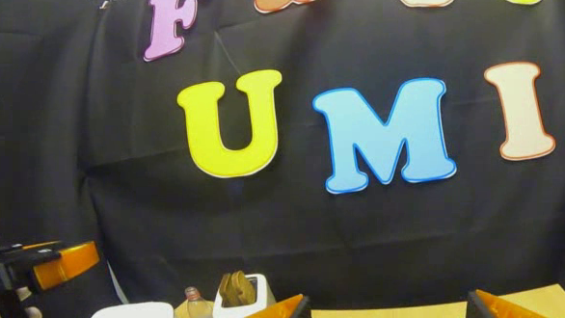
am i right that pixel 494,233 is further from camera than pixel 132,198
True or false?
false
Next: depth of pixel 309,137 minus depth of pixel 451,151. Give it in cm.
11.5
What's the length of the vector from pixel 132,198 to pixel 393,174 in cm?
86.1
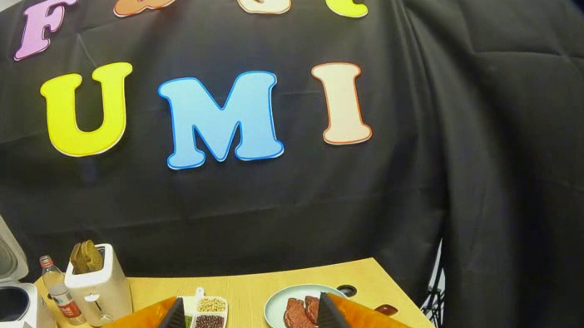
am i right that the toaster at 98,287 is further from camera than pixel 151,256
True or false?
false
What's the length of the vector from the toaster at 98,287 to pixel 230,293 in cm?
33.5
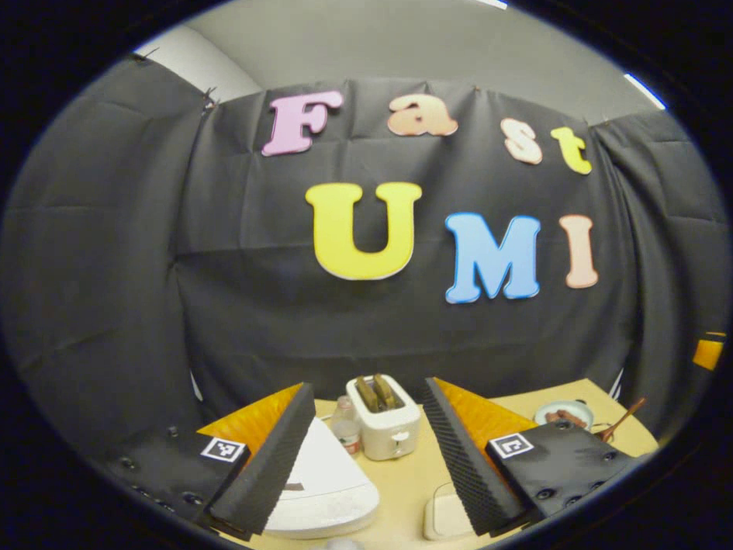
am i right that pixel 468,285 is further from camera than the small bottle at 345,431
True or false?
true
What's the length of the vector from the small bottle at 345,431 to the white toaster at 384,418 in cm?
9.6
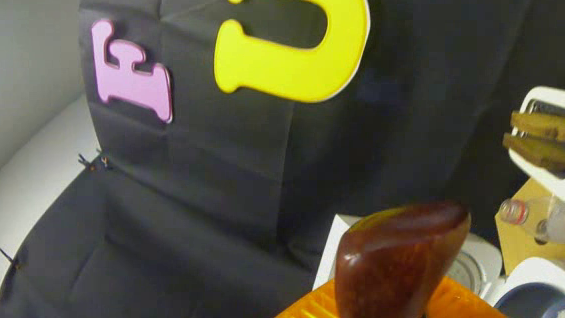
am i right that pixel 267,180 is further from camera than pixel 411,148
True or false?
true
What's the length of the vector from pixel 355,104 to pixel 267,180 in cm?
30.9
